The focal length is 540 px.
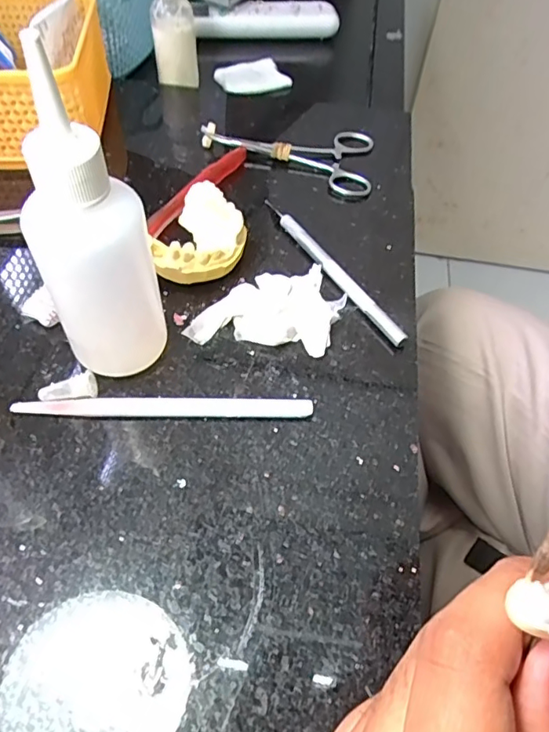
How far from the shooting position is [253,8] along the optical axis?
0.53 metres

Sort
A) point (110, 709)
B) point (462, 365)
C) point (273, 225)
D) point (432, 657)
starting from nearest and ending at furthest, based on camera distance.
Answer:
point (432, 657) → point (110, 709) → point (273, 225) → point (462, 365)

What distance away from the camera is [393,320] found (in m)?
0.29

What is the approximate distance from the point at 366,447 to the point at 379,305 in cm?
8.6

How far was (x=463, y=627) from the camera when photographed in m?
0.10

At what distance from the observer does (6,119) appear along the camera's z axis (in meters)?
0.33

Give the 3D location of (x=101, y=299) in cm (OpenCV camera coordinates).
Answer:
(-7.2, -2.8, 22.5)

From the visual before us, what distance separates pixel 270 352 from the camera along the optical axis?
27.9 cm

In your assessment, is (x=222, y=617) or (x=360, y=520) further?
(x=360, y=520)

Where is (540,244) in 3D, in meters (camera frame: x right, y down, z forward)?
(0.691, -0.315, 1.399)

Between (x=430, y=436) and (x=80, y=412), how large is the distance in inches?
10.79

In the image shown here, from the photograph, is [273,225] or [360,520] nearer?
[360,520]

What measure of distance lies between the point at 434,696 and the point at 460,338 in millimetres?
339

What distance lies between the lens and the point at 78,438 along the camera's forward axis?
0.801ft

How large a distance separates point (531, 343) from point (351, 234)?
170 mm

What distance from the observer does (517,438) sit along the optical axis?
15.29 inches

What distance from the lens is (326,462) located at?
0.802 feet

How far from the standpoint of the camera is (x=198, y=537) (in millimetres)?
221

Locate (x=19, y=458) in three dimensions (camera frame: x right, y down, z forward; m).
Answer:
(-0.112, 0.041, 0.238)

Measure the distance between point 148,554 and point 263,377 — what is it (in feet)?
0.33

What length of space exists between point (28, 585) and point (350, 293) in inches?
8.21

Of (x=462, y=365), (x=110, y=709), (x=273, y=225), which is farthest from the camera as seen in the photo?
(x=462, y=365)

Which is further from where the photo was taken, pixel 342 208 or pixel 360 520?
pixel 342 208
